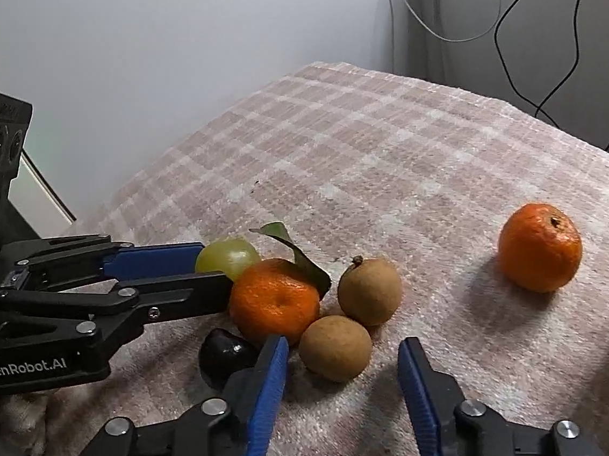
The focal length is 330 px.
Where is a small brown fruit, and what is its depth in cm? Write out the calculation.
Position in the image: (335, 349)
Opposite edges: (304, 333), (369, 363)
Size in the image = sqrt((369 - 304)^2 + (363 - 333)^2) = 72 px
True size: about 2.6 cm
Distance from the camera = focal length * true size / size in the image = 330 * 2.6 / 72 = 11.9 cm
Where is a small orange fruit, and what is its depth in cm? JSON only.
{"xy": [538, 243], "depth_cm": 11.4}
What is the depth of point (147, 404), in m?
0.129
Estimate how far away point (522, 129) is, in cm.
20.9
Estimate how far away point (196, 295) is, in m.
0.131
